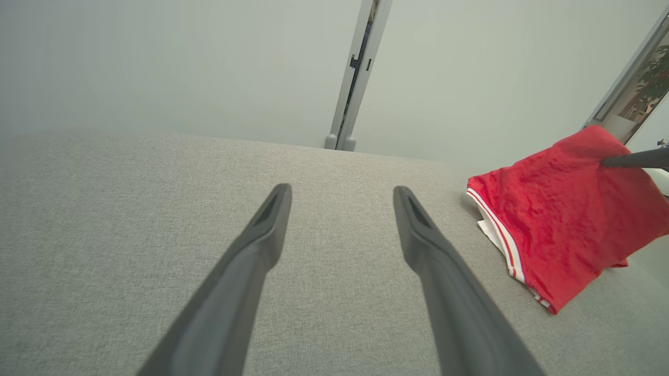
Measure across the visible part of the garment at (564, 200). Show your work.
Real span ~ 17.8 cm
Opposite edges: (533, 154), (609, 267)
Apparent span = sqrt((609 - 533)**2 + (267 - 154)**2) = 136 px
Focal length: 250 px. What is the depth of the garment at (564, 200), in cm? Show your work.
Depth = focal length * real span / apparent span = 250 * 17.8 / 136 = 32.7 cm
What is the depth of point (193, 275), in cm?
22.6
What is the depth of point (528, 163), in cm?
38.3
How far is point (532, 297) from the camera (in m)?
0.307
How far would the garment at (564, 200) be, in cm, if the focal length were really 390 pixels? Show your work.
Depth = focal length * real span / apparent span = 390 * 17.8 / 136 = 51.0 cm
